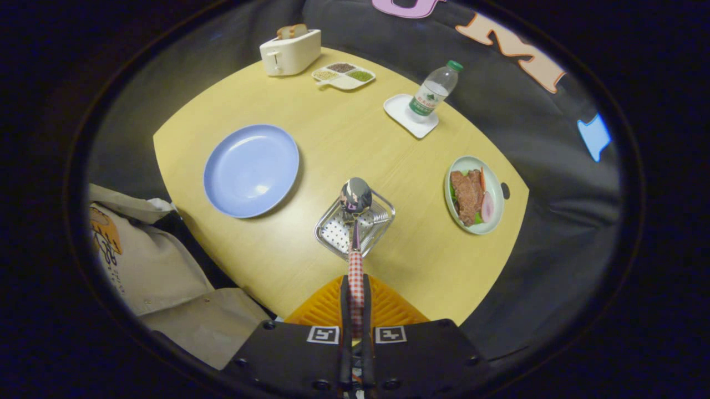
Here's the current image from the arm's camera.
1. Depth estimate for the blue plate at pixel (250, 169), please. Report lengths in cm.
About 32.1 centimeters.
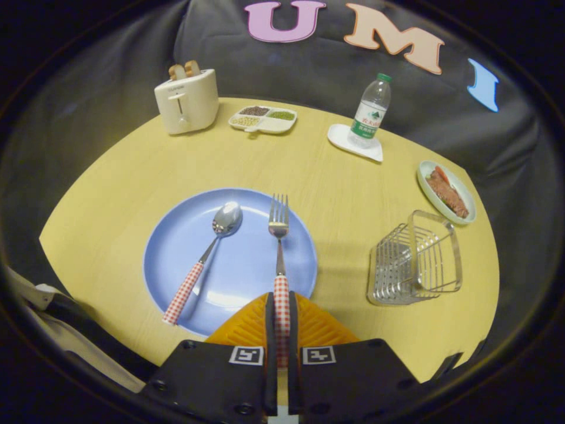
2. Depth estimate for the fork handle at pixel (281, 294), please. Report lengths in cm.
About 13.5 centimeters.
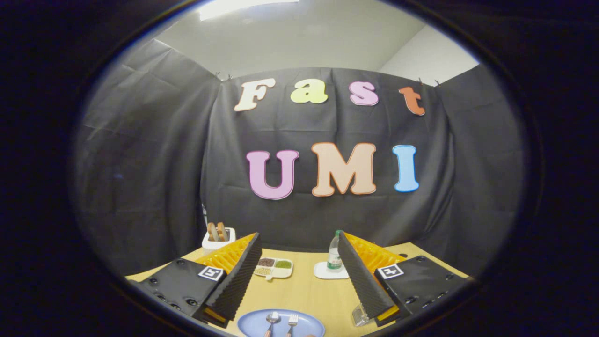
3. Depth estimate for the white coaster at pixel (323, 272), please. Report lengths in cm.
About 48.0 centimeters.
